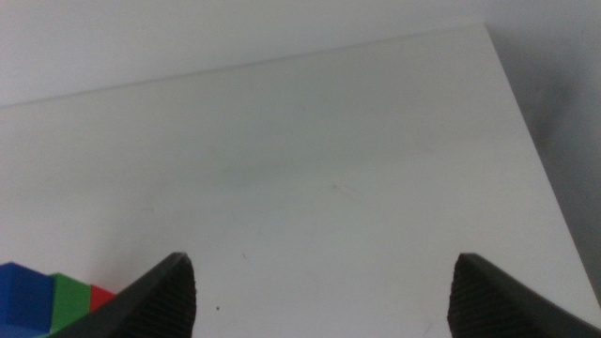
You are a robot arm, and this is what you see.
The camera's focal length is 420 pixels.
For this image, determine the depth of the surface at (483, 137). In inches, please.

19.3in

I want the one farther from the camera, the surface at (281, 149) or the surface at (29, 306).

the surface at (281, 149)

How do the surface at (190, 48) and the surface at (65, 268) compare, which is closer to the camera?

the surface at (65, 268)

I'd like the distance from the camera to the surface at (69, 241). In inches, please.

20.8in

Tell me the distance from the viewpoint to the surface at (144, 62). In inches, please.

24.2in

